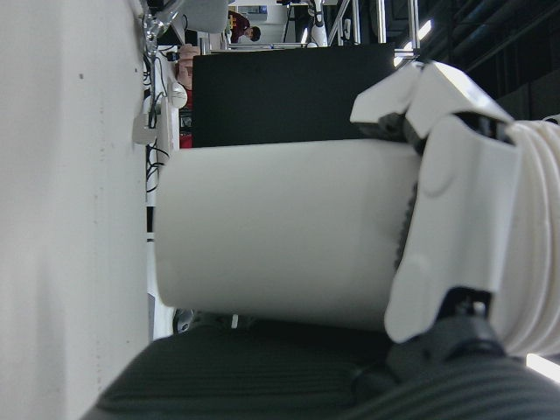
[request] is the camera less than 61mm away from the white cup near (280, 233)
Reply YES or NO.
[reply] NO
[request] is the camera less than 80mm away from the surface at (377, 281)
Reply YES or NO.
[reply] NO
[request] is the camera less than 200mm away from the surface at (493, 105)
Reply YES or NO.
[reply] YES
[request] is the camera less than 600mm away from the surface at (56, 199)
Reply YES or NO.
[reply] YES
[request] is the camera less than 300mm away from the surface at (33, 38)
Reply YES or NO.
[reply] YES
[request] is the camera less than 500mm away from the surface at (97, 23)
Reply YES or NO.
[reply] YES
